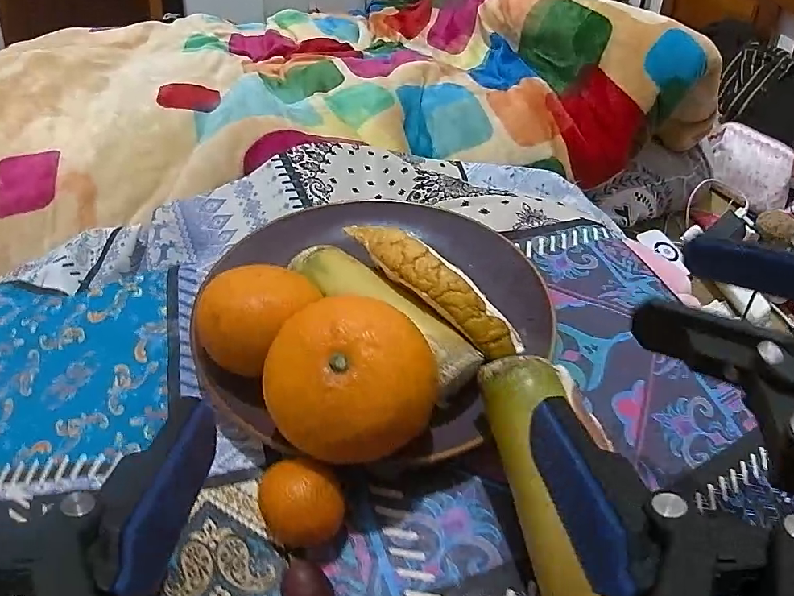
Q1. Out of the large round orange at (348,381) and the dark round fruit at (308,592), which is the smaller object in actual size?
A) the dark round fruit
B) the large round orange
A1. A) the dark round fruit

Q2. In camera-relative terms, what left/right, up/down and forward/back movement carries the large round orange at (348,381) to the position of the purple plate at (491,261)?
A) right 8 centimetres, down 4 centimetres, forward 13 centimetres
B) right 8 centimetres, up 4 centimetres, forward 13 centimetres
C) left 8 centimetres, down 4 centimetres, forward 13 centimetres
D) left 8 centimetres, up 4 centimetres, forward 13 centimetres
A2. B) right 8 centimetres, up 4 centimetres, forward 13 centimetres

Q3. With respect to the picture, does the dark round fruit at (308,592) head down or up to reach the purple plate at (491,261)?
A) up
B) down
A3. A) up

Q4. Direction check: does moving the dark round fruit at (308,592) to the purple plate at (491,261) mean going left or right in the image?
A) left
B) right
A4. B) right

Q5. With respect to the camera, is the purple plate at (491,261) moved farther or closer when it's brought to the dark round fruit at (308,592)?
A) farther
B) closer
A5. B) closer

